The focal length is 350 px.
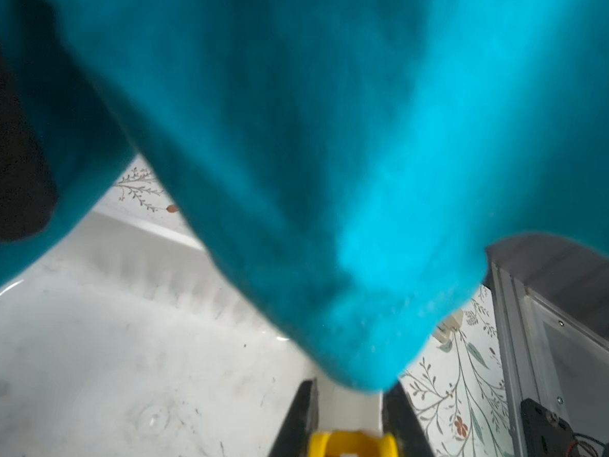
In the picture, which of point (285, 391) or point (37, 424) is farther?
point (285, 391)

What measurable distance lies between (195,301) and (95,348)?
6.3cm

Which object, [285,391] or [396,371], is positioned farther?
[285,391]

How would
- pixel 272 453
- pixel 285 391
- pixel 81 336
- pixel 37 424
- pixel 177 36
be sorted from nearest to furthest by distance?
1. pixel 177 36
2. pixel 272 453
3. pixel 37 424
4. pixel 81 336
5. pixel 285 391

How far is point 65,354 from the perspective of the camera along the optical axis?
0.231m

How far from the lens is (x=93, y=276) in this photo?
247 millimetres

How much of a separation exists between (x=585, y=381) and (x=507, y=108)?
594 mm

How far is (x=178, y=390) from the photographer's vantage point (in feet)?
0.801

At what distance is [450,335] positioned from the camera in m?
0.397

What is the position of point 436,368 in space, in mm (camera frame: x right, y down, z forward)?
(141, 136, 360)

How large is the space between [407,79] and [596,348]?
2.305 feet

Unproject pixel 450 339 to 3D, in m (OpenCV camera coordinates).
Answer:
(0.171, 0.120, 0.393)

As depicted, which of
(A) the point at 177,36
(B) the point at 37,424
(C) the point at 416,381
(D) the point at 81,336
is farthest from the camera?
(C) the point at 416,381

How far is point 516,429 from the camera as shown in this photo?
0.360 m

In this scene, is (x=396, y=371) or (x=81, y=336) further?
(x=81, y=336)

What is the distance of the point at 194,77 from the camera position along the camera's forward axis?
0.174 feet

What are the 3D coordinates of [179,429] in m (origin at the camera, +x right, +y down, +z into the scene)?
(-0.074, 0.114, 0.233)

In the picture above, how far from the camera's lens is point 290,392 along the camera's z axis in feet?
0.901

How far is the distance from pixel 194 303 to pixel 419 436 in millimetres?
226

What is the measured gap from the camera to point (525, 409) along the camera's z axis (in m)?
0.369

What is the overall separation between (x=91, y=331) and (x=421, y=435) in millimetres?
229

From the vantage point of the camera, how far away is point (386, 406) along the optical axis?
86 millimetres
